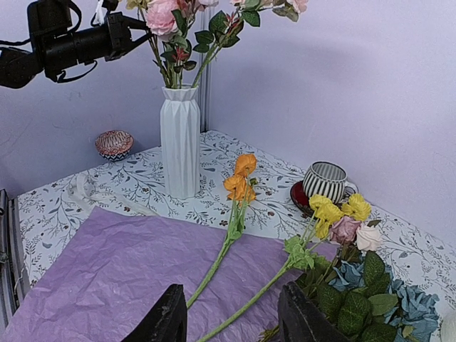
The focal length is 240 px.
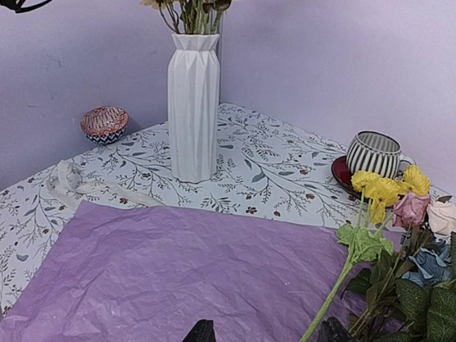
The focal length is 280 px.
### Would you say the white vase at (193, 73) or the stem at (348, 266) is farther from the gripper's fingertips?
white vase

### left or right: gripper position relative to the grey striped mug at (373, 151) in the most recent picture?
left

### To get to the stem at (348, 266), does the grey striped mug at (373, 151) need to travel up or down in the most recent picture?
down

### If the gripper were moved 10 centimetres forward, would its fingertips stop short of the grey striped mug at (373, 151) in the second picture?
Yes

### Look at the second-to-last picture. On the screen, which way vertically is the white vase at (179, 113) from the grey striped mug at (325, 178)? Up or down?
up

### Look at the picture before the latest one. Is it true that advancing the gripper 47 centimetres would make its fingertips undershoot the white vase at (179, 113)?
No

